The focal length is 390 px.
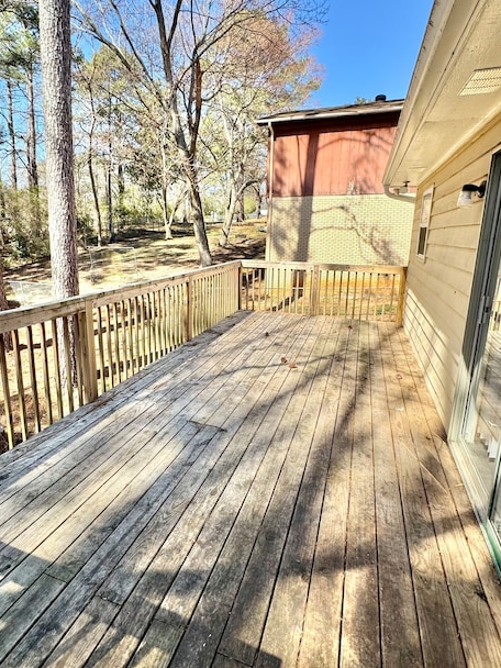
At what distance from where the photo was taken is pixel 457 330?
297 centimetres

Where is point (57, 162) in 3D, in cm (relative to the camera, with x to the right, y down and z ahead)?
(-226, -201, 427)

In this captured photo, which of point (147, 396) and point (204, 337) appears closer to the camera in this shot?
point (147, 396)

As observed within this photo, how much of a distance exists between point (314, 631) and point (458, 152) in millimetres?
3726

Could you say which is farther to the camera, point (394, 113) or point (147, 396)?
point (394, 113)

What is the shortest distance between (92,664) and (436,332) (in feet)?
11.1

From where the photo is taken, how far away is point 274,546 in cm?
185

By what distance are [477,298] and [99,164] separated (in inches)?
617

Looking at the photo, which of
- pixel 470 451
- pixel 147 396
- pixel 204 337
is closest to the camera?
pixel 470 451

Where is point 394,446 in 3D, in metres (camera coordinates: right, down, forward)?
(0.94, 0.74, 2.78)

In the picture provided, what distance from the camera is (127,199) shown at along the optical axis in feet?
83.3

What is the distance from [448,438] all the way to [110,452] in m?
2.26

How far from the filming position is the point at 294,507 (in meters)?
2.13

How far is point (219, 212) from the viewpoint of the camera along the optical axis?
35195 millimetres

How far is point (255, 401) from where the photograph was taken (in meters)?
3.31

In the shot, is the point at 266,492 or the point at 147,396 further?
the point at 147,396

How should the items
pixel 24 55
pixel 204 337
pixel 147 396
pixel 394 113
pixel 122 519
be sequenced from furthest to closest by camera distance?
pixel 24 55 > pixel 394 113 > pixel 204 337 > pixel 147 396 > pixel 122 519

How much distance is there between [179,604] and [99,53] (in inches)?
556

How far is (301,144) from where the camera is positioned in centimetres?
985

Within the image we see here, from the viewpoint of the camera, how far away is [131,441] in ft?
8.53

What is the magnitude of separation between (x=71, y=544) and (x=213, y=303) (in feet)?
13.7

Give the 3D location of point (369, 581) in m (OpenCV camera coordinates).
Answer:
(0.48, 1.01, 1.73)

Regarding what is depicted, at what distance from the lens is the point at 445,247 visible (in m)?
3.82
